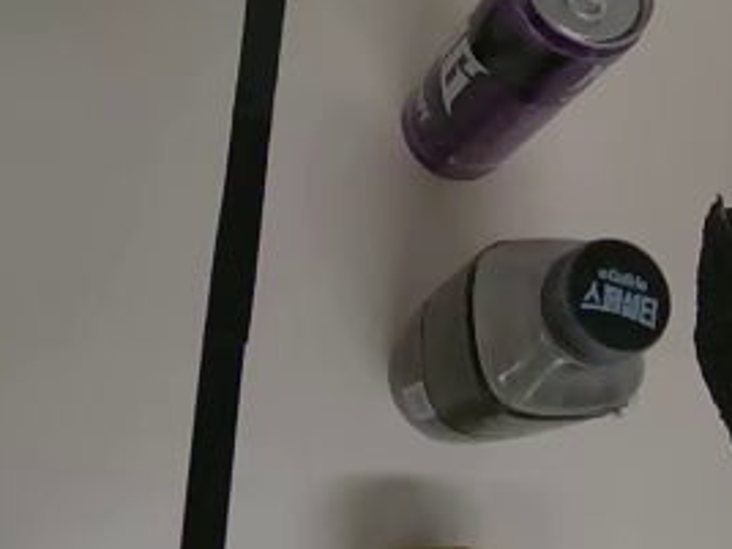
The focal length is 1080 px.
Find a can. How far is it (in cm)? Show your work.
Location: (569, 6)
Opposite edges: (478, 7), (568, 97)
Apparent size = sqrt((568 - 478)^2 + (97 - 7)^2) = 127 px
Actual size: about 5.1 cm
Distance = focal length * actual size / apparent size = 1080 * 5.1 / 127 = 43.4 cm
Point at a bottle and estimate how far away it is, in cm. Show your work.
Location: (528, 342)
Opposite edges: (527, 241), (532, 432)
Apparent size = sqrt((532 - 527)^2 + (432 - 241)^2) = 191 px
Actual size: about 7.0 cm
Distance = focal length * actual size / apparent size = 1080 * 7.0 / 191 = 39.6 cm
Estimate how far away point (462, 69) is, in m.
0.454
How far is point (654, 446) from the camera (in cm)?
51.4
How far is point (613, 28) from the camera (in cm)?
40.6
